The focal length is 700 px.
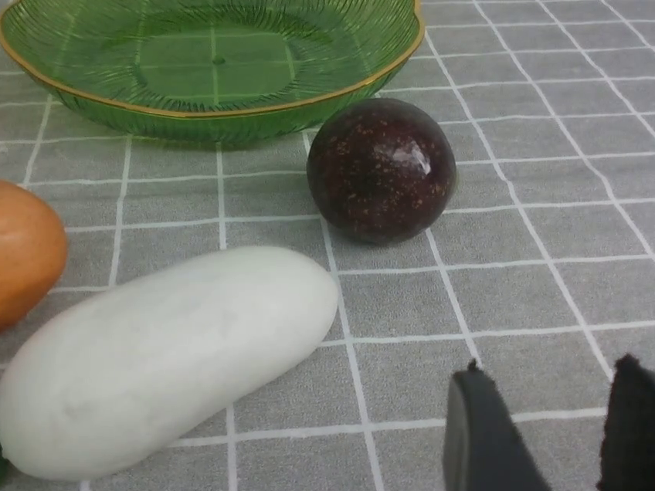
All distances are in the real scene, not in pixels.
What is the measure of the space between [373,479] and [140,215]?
172 mm

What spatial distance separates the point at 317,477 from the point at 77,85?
0.291 metres

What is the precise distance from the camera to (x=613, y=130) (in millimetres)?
405

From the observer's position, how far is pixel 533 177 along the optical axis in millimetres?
370

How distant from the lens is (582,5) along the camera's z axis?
529 mm

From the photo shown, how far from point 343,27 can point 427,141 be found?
207 millimetres

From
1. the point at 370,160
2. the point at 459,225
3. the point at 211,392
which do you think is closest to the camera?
the point at 211,392

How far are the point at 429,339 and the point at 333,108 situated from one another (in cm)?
14.4

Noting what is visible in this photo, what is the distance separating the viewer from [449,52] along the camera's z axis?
46.8 cm

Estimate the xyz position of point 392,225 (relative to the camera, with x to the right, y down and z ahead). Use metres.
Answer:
(0.028, -0.008, 0.302)

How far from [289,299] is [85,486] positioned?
0.304 ft

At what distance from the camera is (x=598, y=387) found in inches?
10.65

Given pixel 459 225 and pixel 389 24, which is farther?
pixel 389 24

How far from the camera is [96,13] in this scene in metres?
0.474

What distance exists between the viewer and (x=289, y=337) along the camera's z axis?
24.4 centimetres

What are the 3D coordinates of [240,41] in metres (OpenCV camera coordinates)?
(-0.059, -0.138, 0.471)

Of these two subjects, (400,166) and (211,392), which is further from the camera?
(400,166)

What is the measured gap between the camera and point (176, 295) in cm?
23.5

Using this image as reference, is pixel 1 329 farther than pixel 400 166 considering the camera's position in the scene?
No

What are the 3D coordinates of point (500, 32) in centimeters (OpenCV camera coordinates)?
(11.8, -14.6, 49.2)

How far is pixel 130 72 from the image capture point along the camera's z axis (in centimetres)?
43.5

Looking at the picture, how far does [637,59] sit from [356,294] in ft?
0.941

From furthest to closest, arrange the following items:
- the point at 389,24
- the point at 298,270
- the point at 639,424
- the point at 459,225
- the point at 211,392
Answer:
the point at 389,24 → the point at 459,225 → the point at 298,270 → the point at 211,392 → the point at 639,424
